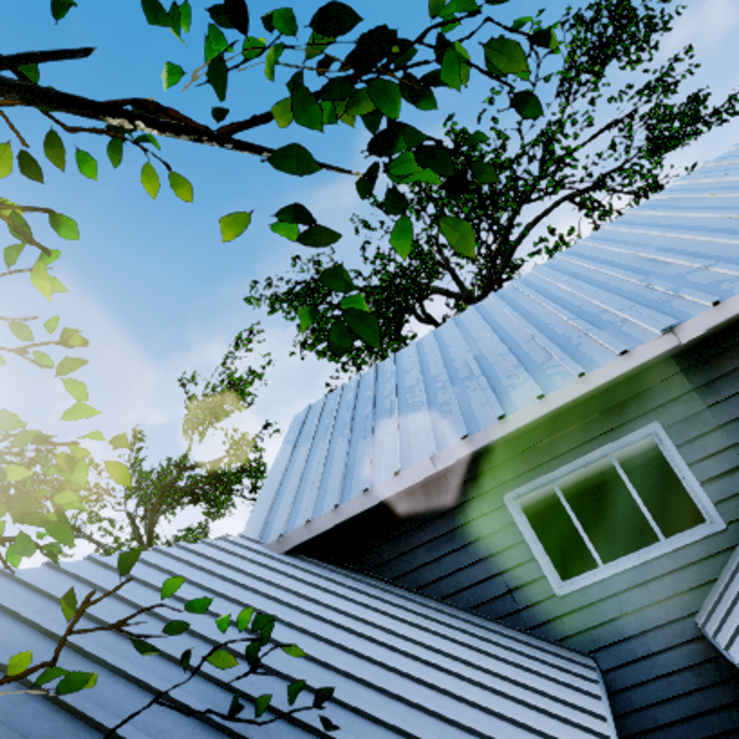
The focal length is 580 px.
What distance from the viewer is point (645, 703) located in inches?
264

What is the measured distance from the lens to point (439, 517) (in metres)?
7.81

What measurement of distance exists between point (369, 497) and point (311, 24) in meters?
6.11

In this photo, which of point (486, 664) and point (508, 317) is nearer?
point (486, 664)

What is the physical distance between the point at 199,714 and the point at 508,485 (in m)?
5.36

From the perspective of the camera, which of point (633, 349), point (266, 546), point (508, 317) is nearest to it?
point (633, 349)

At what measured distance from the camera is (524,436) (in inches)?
304

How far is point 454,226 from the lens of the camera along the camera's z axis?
80.9 inches

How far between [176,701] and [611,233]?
11524 mm

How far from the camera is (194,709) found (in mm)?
3109

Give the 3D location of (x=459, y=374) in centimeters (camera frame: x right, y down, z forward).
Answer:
(141, 15, 969)

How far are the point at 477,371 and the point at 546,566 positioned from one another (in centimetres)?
311

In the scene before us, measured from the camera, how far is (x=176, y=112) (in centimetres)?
269

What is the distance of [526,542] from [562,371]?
7.24 feet

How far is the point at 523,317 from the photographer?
1055 cm

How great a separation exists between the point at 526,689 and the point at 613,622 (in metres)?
2.28

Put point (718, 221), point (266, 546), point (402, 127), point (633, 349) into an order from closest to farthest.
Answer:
1. point (402, 127)
2. point (633, 349)
3. point (266, 546)
4. point (718, 221)

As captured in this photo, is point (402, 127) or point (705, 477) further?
point (705, 477)

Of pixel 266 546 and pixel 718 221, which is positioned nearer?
pixel 266 546

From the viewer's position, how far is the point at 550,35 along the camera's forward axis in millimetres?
3135

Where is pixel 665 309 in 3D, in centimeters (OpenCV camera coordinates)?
(347, -64, 750)

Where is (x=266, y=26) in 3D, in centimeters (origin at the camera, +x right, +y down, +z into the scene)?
(-44, -139, 255)

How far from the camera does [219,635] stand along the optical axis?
14.4 ft
